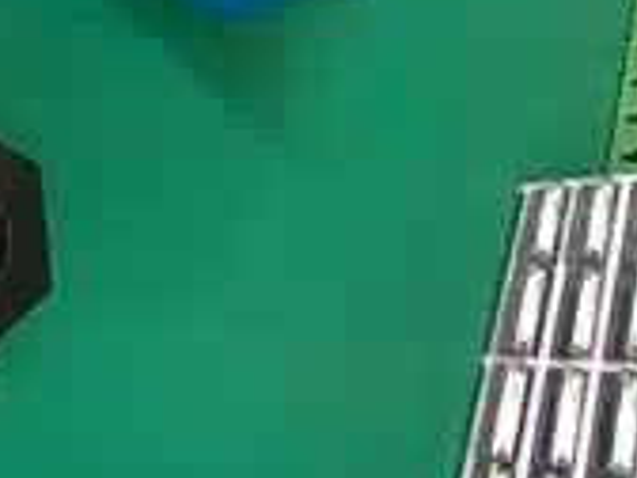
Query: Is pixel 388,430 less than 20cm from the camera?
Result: no
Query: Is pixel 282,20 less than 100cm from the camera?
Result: yes
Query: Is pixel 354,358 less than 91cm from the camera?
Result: yes
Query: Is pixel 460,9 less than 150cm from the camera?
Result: yes
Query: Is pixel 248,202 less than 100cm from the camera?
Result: yes
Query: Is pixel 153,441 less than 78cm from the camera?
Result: yes
